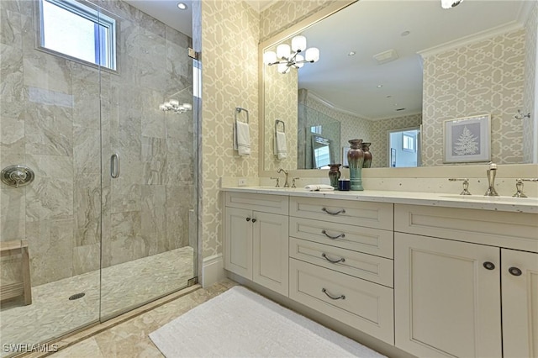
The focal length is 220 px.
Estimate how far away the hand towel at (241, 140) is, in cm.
221.3
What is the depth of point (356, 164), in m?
1.684
